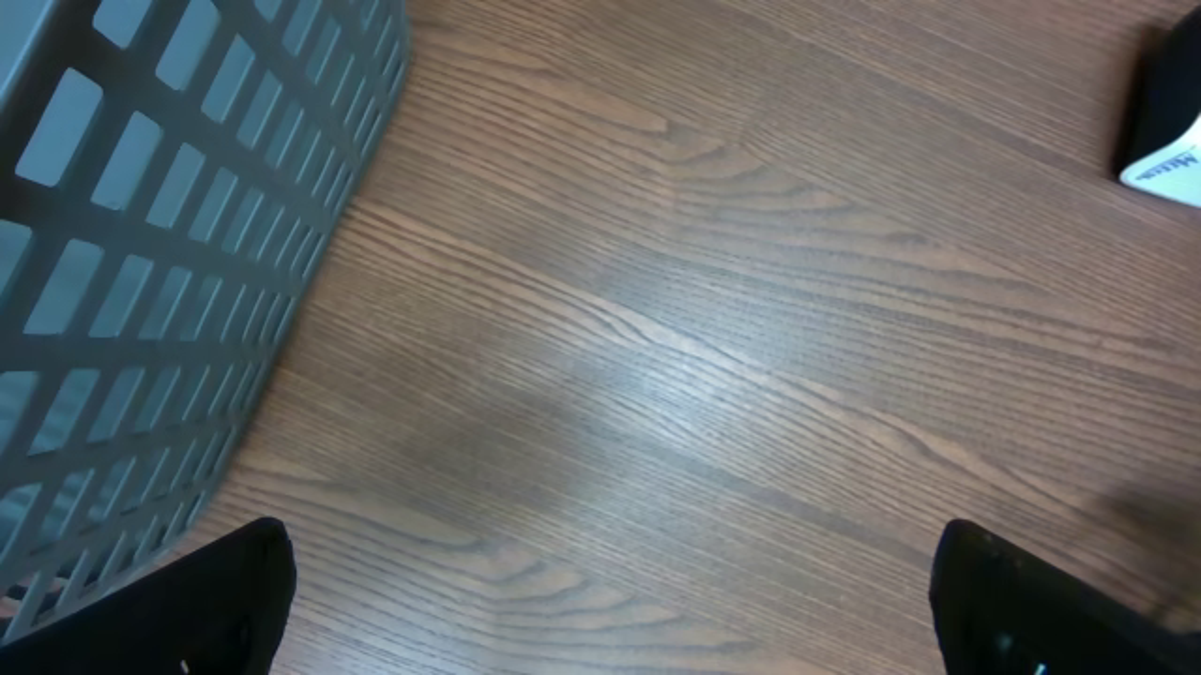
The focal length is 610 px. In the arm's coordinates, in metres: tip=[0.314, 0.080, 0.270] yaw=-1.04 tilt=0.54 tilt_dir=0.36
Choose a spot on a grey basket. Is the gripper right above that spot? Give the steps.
Grey basket: pixel (197, 109)
Where the gripper would land: (554, 429)
Gap right in the picture ~ -0.111 m
Gap up in the picture ~ 0.106 m
Picture right, in the arm's axes = (cos(yaw), sin(yaw)) = (cos(-1.04), sin(-1.04)) = (0.506, -0.862)
Picture up, in the arm's axes = (-sin(yaw), cos(yaw)) = (0.862, 0.506)
Move = gap right * picture right + gap up * picture up = -0.111 * (0.506, -0.862) + 0.106 * (0.862, 0.506) = (0.035, 0.149) m
Target = tip + move = (0.314, 0.080) + (0.035, 0.149) = (0.349, 0.229) m
Length of the move = sqrt(0.035**2 + 0.149**2) = 0.153 m
Lined up (within 0.02 m)? 0.153 >= 0.02, so no
